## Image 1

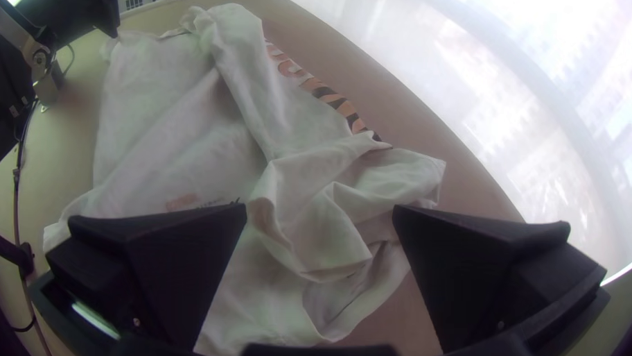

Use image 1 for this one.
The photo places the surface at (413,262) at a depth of 0.089 meters.
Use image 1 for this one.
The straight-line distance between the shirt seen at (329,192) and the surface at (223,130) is 0.158 meters.
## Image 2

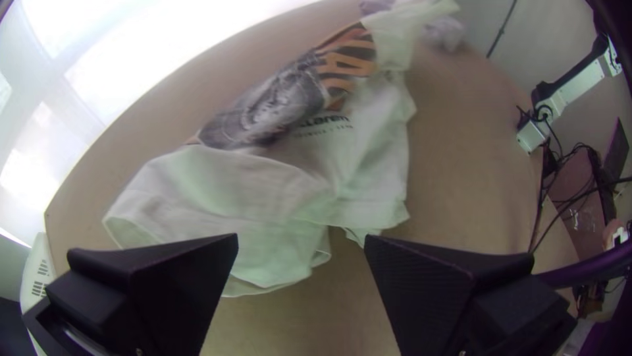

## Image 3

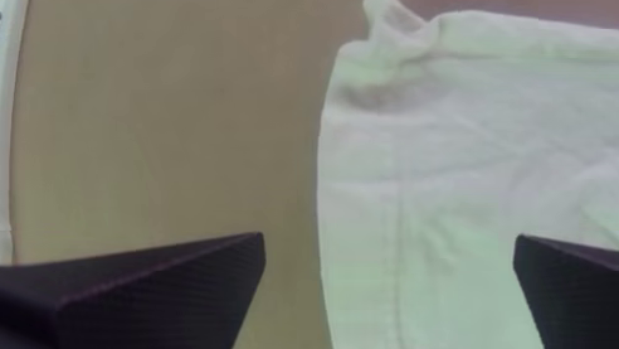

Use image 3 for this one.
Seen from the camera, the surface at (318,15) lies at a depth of 0.225 meters.
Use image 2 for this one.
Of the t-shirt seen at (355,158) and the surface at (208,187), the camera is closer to the surface at (208,187).
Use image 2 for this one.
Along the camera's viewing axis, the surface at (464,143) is 0.308 meters out.
